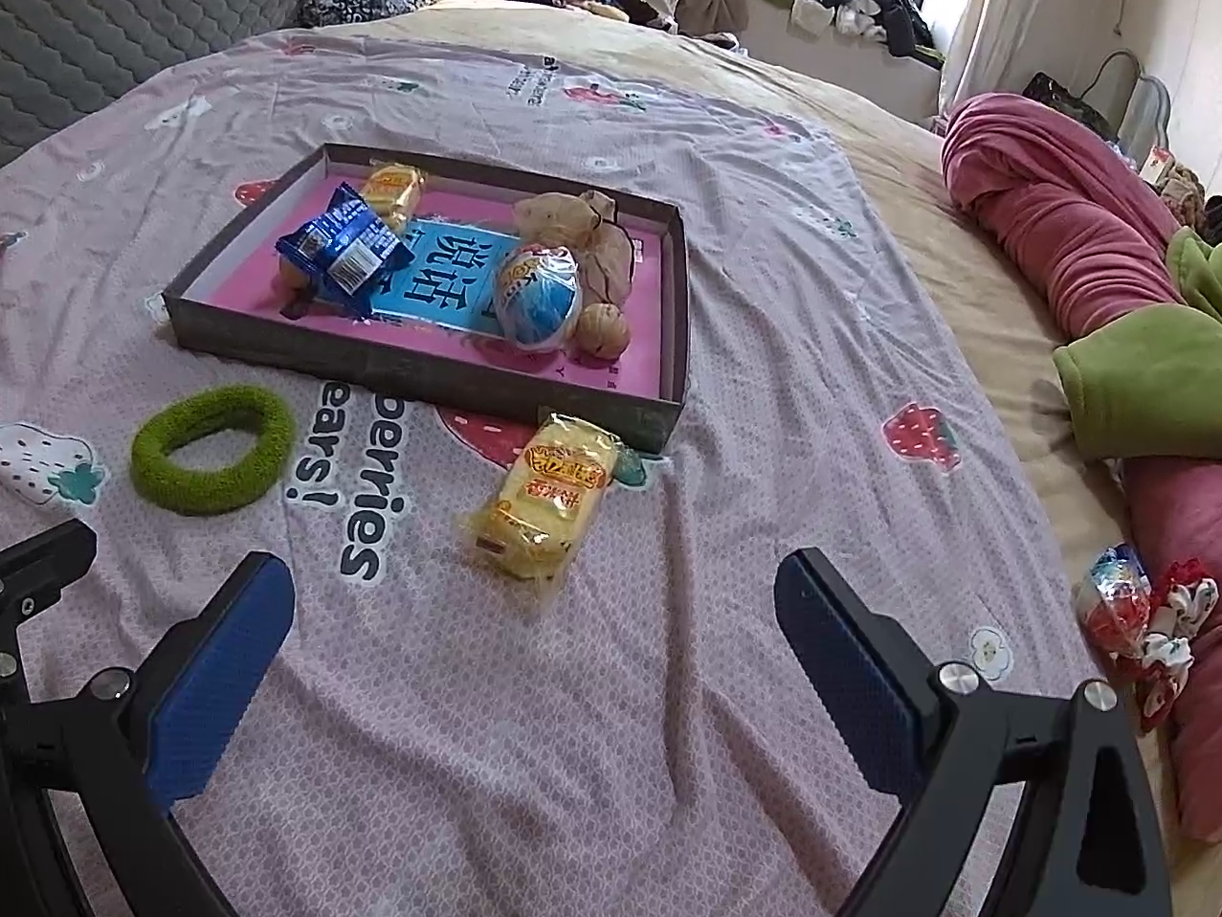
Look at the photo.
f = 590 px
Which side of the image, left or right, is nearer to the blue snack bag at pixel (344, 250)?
Left.

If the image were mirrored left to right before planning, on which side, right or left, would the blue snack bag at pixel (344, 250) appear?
Right.

